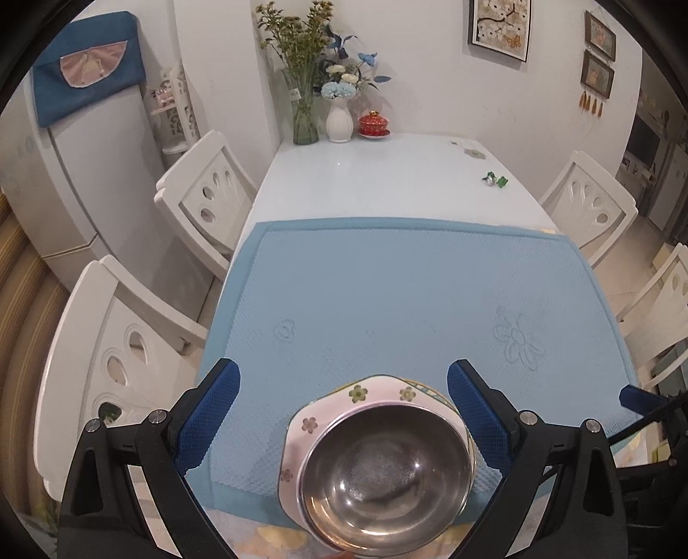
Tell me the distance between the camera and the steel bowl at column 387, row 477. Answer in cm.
15.6 cm
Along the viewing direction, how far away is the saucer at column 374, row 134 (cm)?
78.8 cm
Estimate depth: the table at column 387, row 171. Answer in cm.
64.9 cm
